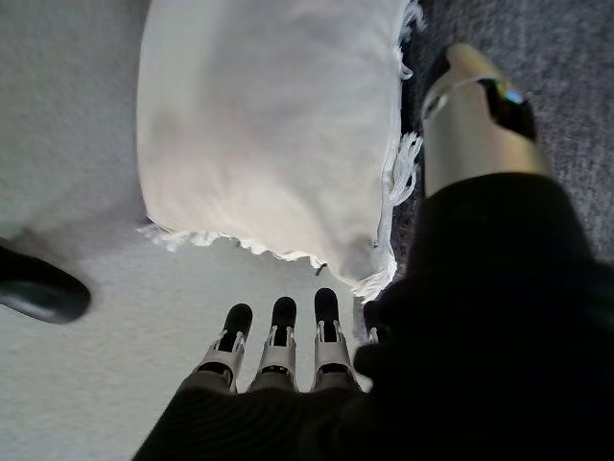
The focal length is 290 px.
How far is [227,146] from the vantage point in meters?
0.254

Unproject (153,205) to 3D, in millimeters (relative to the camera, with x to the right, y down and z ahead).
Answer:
(-217, -43, 417)

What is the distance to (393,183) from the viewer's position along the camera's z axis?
8.54 inches

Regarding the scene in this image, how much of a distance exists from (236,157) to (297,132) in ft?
0.230

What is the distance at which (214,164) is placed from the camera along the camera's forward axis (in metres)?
0.276

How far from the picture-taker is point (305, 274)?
0.584 metres

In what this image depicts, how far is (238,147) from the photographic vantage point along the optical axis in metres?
0.246

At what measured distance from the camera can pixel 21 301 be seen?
38.8cm

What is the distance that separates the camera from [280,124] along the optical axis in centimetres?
21.1

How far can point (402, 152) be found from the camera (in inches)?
8.60

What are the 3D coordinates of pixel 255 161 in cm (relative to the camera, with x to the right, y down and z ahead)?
(-4.2, -6.0, 24.1)

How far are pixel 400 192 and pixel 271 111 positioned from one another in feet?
0.365

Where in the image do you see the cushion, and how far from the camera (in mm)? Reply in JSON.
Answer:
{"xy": [270, 124], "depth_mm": 217}

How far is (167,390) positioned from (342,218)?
463 millimetres

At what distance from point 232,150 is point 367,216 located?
128mm
